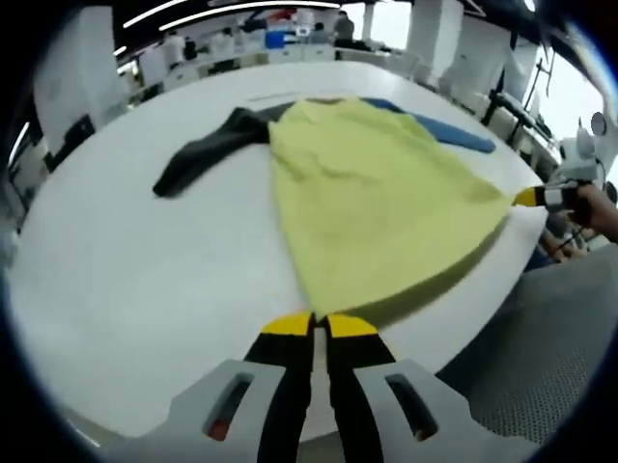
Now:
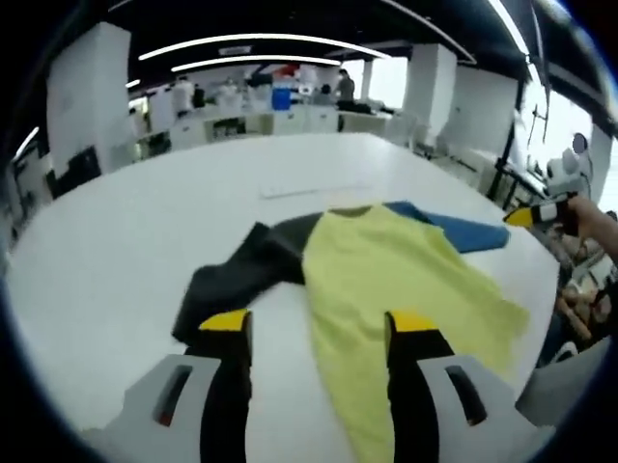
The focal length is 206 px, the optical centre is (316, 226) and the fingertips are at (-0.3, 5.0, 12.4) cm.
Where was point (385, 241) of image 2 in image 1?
[357, 120]
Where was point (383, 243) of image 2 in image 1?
[355, 121]
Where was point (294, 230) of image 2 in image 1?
[270, 112]
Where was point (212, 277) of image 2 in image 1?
[195, 144]
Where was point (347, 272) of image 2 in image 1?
[312, 133]
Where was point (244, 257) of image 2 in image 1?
[224, 129]
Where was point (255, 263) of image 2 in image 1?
[232, 132]
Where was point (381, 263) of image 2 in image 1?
[349, 131]
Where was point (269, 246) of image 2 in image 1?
[244, 119]
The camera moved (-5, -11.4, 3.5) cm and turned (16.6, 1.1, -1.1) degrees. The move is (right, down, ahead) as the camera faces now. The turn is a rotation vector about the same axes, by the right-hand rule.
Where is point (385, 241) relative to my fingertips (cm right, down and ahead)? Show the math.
Same point in image 1: (357, 120)
Lens distortion: too large to triangulate
Estimated depth: about 33.2 cm
Right of the camera: about 11.6 cm
Down from the camera: about 2.5 cm
Offset = (right, down, depth) - fingertips = (11.6, 2.5, 33.2) - (-0.3, 5.0, 12.4) = (11.9, -2.5, 20.8) cm
Between the fingers? no
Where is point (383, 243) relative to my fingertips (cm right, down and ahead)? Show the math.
Same point in image 1: (355, 121)
Lens distortion: too large to triangulate
Estimated depth: about 32.7 cm
Right of the camera: about 11.1 cm
Down from the camera: about 2.8 cm
Offset = (right, down, depth) - fingertips = (11.1, 2.8, 32.7) - (-0.3, 5.0, 12.4) = (11.4, -2.2, 20.3) cm
Between the fingers? no
